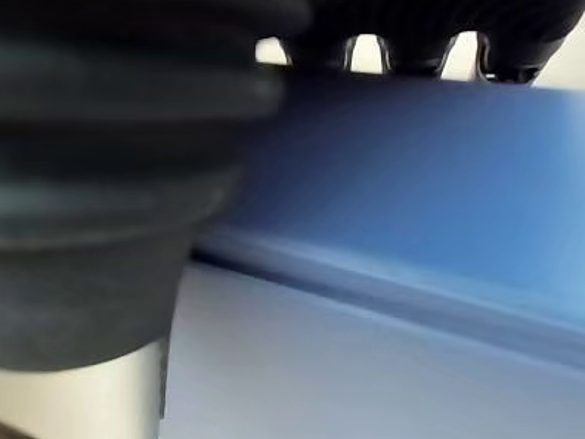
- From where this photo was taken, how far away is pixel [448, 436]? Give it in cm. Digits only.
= 9.0
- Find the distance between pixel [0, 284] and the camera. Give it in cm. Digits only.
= 6.0
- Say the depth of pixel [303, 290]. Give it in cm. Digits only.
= 7.9
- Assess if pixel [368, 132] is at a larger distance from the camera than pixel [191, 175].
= yes
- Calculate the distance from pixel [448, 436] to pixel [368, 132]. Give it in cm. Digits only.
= 6.4
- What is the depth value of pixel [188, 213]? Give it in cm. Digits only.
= 6.5
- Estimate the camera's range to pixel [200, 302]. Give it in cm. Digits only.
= 9.1
